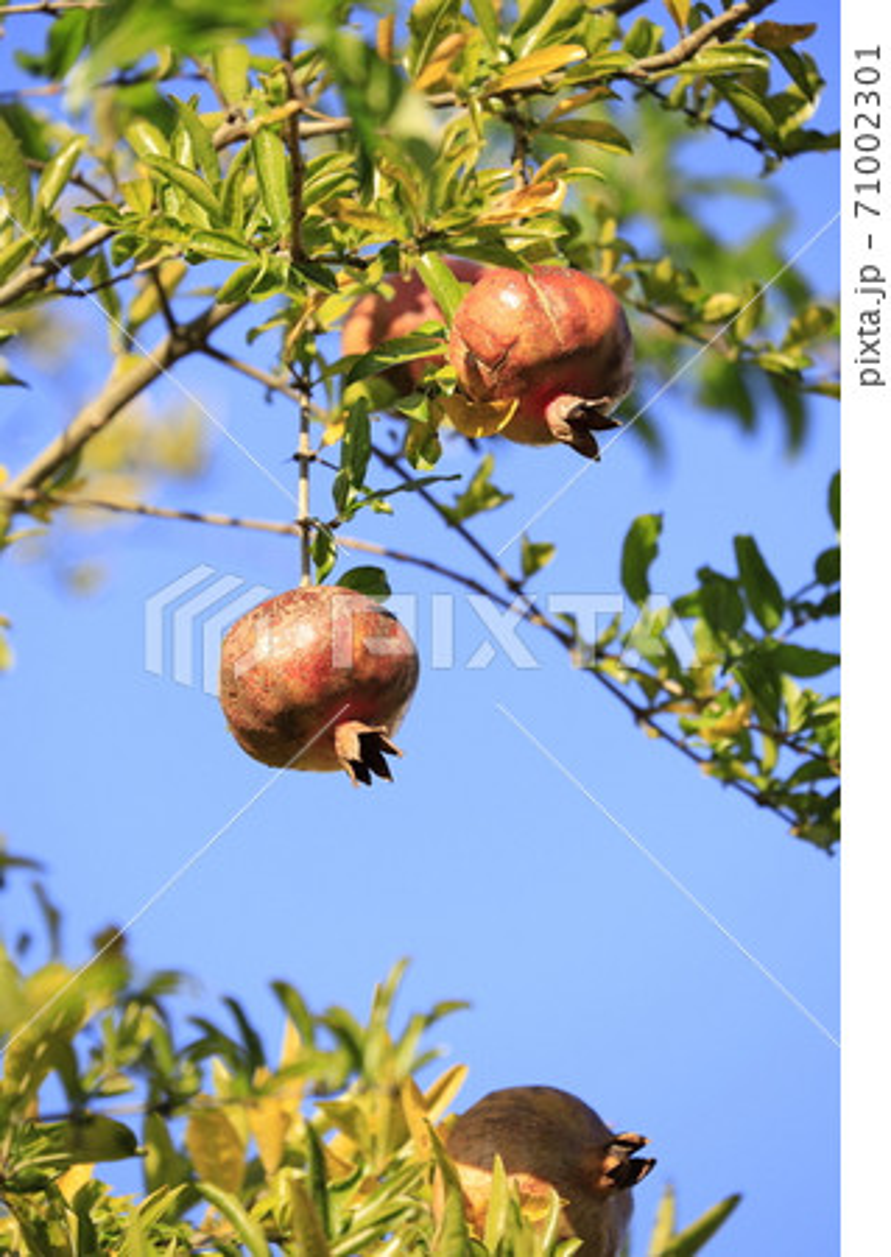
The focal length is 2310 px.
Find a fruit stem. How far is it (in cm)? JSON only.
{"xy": [303, 487], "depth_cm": 99.9}
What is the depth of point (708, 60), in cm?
113.0
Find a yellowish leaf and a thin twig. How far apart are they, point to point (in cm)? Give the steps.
Yellowish leaf: at (537, 68), depth: about 104.3 cm
Thin twig: at (294, 146), depth: about 95.0 cm
Difference in the image plane: about 11.7 cm
Depth difference = 104.3 - 95.0 = 9.3 cm
Total distance = sqrt(difference in the image plane^2 + depth difference^2) = sqrt(11.7^2 + 9.3^2) = 14.9 cm
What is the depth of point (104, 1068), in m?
1.07
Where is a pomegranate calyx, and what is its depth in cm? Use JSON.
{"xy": [579, 423], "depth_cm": 103.4}
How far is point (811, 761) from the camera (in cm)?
131.2
